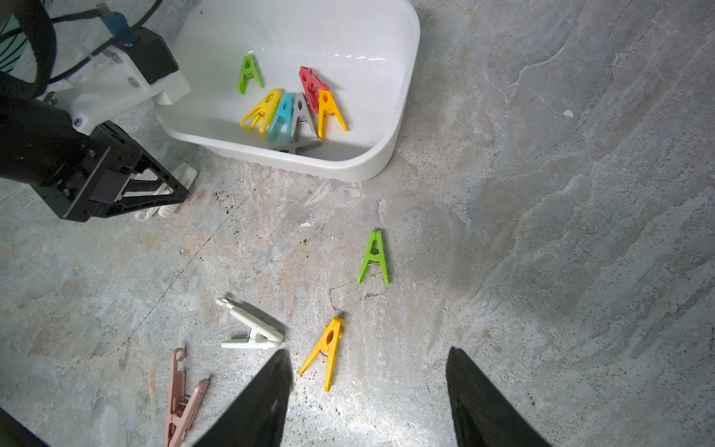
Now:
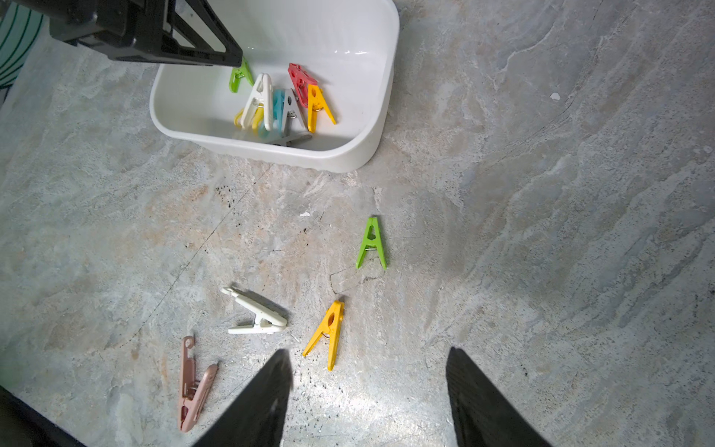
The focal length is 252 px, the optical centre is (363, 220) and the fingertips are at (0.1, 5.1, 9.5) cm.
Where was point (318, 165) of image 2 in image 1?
[326, 175]
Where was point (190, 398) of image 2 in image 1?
[179, 414]
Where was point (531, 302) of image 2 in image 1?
[540, 327]
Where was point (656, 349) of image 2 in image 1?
[670, 383]
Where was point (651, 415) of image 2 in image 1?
out of view
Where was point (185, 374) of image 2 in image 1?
[174, 388]
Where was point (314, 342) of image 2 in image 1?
[311, 360]
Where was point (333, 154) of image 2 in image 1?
[347, 164]
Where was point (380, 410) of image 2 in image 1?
[379, 436]
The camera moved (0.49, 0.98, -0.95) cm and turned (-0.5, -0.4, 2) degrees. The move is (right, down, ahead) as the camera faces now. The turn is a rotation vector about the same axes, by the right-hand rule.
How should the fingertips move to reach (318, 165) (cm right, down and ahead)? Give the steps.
Same point in image 1: (326, 175)
Lens distortion: small
Without the rotation = (326, 175) rotated by (0.5, 0.4, -2) degrees = (326, 174)
Disparity in y = 174 - 165 = 9 px, too small to triangulate
Estimated depth ≈ 24.6 cm
Right of the camera ≈ -4.4 cm
Down from the camera ≈ -5.0 cm
Offset = (right, down, depth) - fingertips = (-4.4, -5.0, 24.6) - (0.1, 5.1, 9.5) = (-4.5, -10.1, 15.1) cm
Would closing now pinch that exact spot? no
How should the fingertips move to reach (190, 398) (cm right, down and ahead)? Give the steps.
Same point in image 1: (179, 414)
Lens distortion: small
Without the rotation = (179, 414) rotated by (0.5, 0.4, -2) degrees = (190, 416)
Disparity in y = 416 - 398 = 18 px
Pixels from centre = 416 - 220 = 196 px
Depth = (focal length * move down - pixels from centre * move ahead) / disparity = (252 * 0.98 - 196 * (-0.95)) / 18 = (246.96 - (-186.2)) / 18 = 433.16 / 18 = 24.1 cm
Right of the camera ≈ -16.7 cm
Down from the camera ≈ 15.9 cm
Offset = (right, down, depth) - fingertips = (-16.7, 15.9, 24.1) - (0.1, 5.1, 9.5) = (-16.8, 10.8, 14.6) cm
Would closing now pinch that exact spot? no
